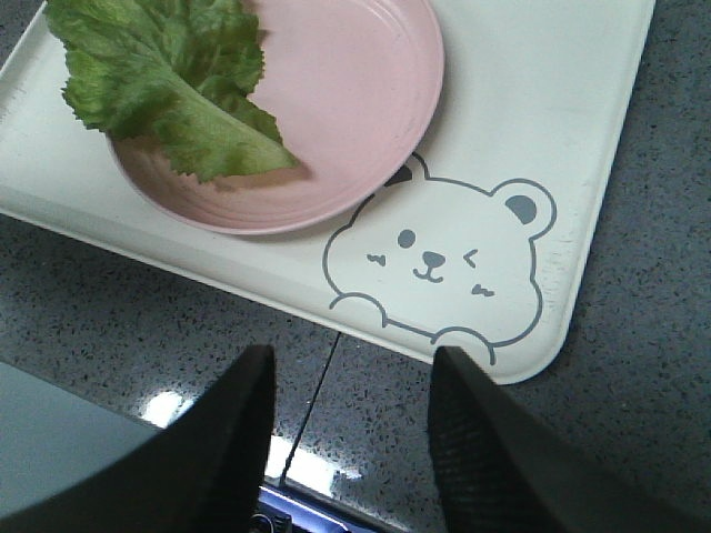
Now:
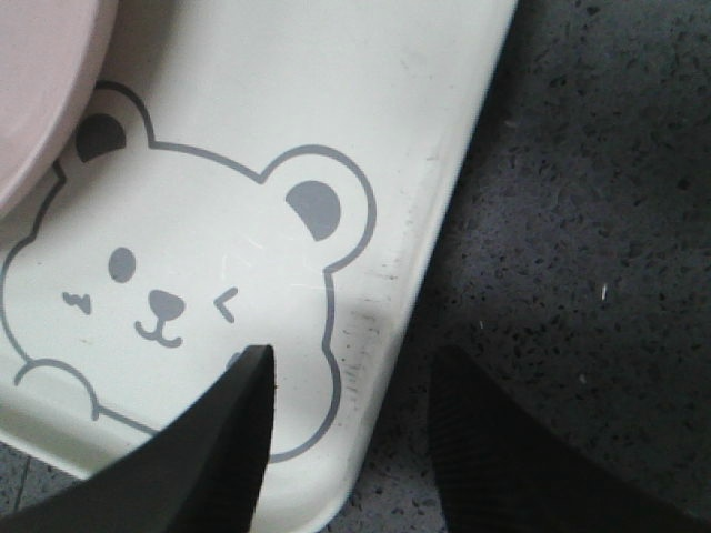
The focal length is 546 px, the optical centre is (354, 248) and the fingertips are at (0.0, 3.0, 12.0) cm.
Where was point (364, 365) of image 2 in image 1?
[556, 288]
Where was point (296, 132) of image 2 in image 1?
[509, 172]
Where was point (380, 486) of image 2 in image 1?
[567, 361]
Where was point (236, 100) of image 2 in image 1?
[475, 157]
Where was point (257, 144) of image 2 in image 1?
[487, 178]
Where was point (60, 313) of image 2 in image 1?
[365, 266]
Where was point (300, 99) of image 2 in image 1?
[511, 157]
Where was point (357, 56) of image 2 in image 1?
[541, 138]
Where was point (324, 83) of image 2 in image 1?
[524, 150]
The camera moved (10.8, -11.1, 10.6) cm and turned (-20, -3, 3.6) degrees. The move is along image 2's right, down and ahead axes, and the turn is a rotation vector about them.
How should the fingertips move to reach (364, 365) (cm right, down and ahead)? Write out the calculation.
Match in image 1: (556, 288)
Lens distortion: small
Without the rotation = (556, 288) rotated by (20, 3, -3.6) degrees = (595, 77)
Parallax in y = 77 - 365 = -288 px
Pixels from centre = 77 - 248 = -171 px
Depth = (focal length × move down - pixels from centre × move ahead) / parallax = (546 × (-11.1) - (-171) × 10.6) / (-288) = (-6060.6 - (-1812.6)) / (-288) = -4248 / (-288) = 14.8 cm
Right of the camera = (x - centre x) × depth / focal length = (364 - 354) × 14.8 / 546 = 0.3 cm
Down from the camera = (y - centre y) × depth / focal length = (365 - 248) × 14.8 / 546 = 3.2 cm
Offset = (right, down, depth) - fingertips = (0.3, 3.2, 14.8) - (0.0, 3.0, 12.0) = (0.3, 0.2, 2.8) cm
Would closing now pinch that exact spot? no
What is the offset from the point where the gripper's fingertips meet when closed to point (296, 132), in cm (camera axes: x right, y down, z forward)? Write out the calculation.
Match in image 1: (509, 172)
Lens distortion: small
Without the rotation = (509, 172) rotated by (20, 3, -3.6) degrees = (550, -57)
Parallax in x = 550 - 296 = 254 px
Pixels from centre = 550 - 354 = 196 px
Depth = (focal length × move right - pixels from centre × move ahead) / parallax = (546 × 10.8 - 196 × 10.6) / 254 = (5896.8 - 2077.6) / 254 = 3819.2 / 254 = 15.0 cm
Right of the camera = (x - centre x) × depth / focal length = (296 - 354) × 15.0 / 546 = -1.6 cm
Down from the camera = (y - centre y) × depth / focal length = (132 - 248) × 15.0 / 546 = -3.2 cm
Offset = (right, down, depth) - fingertips = (-1.6, -3.2, 15.0) - (0.0, 3.0, 12.0) = (-1.6, -6.2, 3.0) cm
Would closing now pinch that exact spot? no
